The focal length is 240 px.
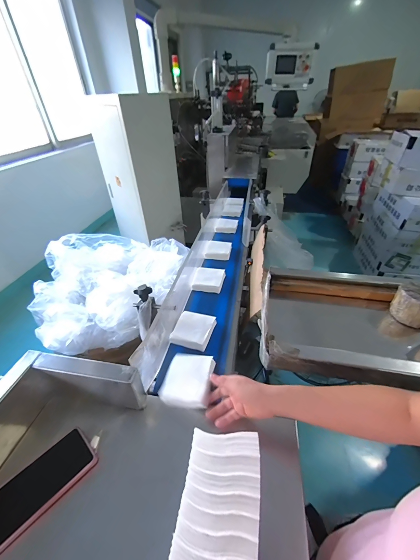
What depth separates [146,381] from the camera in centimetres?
53.2

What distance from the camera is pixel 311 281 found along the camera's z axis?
2.262ft

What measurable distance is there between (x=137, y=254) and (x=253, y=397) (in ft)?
3.225

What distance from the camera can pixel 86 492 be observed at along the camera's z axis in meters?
0.398

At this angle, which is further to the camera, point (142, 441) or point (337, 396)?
point (142, 441)

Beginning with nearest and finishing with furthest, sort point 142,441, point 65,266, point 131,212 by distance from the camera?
point 142,441, point 65,266, point 131,212

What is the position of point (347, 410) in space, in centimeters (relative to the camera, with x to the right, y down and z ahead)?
(20.0, 19.0, 35.6)

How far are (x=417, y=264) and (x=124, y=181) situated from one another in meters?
2.334

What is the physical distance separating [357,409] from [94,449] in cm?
44.1

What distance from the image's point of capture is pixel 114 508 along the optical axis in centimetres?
40.4

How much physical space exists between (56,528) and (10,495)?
0.151m

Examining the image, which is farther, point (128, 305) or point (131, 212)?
point (131, 212)

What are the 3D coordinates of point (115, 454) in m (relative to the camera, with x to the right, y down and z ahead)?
(-0.172, 0.318, 0.444)

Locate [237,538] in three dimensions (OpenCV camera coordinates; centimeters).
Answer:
(3.1, 29.4, 27.7)

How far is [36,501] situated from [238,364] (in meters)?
0.830

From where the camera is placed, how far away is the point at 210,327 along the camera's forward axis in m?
0.619

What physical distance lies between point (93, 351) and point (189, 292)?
1.444 feet

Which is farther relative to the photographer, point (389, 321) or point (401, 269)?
point (401, 269)

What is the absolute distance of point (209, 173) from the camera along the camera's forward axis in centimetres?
162.8

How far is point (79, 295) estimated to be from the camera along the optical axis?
107.4cm

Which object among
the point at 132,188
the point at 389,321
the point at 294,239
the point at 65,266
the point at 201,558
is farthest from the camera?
the point at 132,188

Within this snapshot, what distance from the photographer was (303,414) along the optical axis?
14.97 inches

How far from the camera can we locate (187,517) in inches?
11.50
